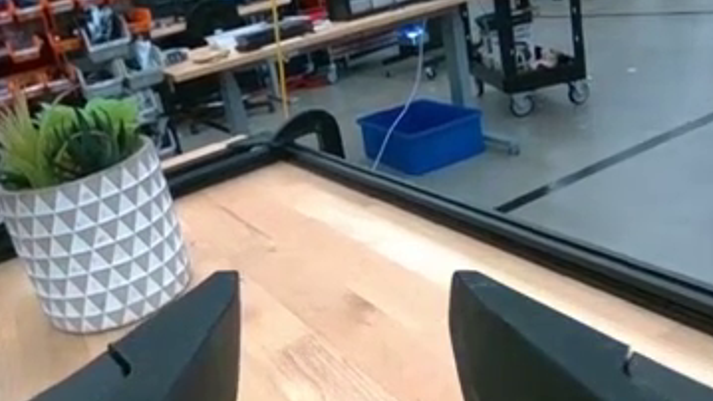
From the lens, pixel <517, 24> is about 3248 mm away.
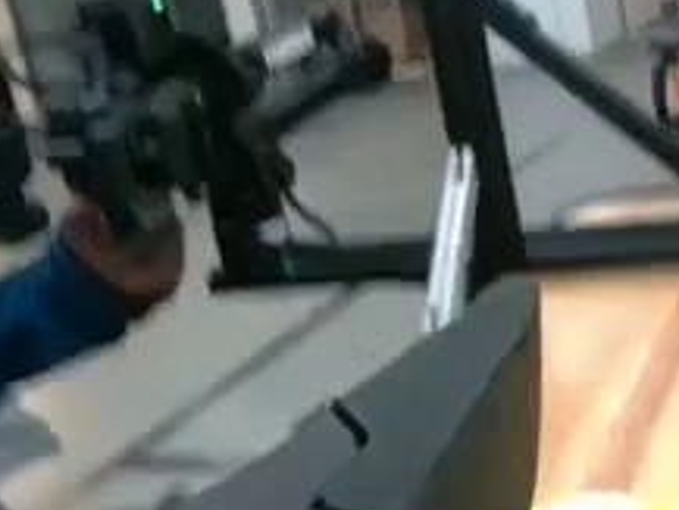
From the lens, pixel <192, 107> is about 849 mm away.
